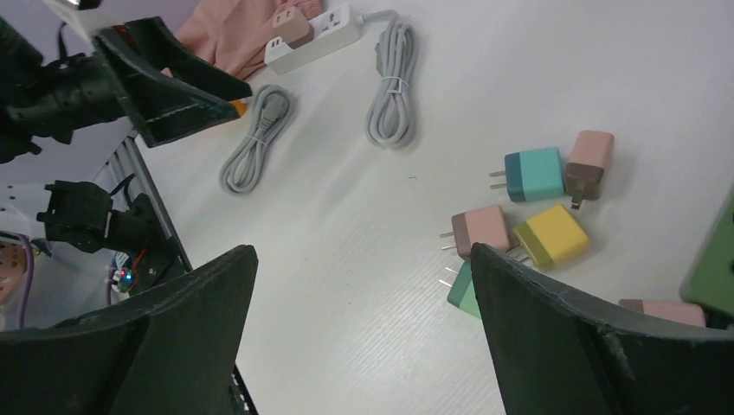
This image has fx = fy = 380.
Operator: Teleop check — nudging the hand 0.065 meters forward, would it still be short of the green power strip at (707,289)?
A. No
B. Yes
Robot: A.
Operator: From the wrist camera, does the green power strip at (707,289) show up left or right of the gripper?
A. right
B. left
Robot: A.
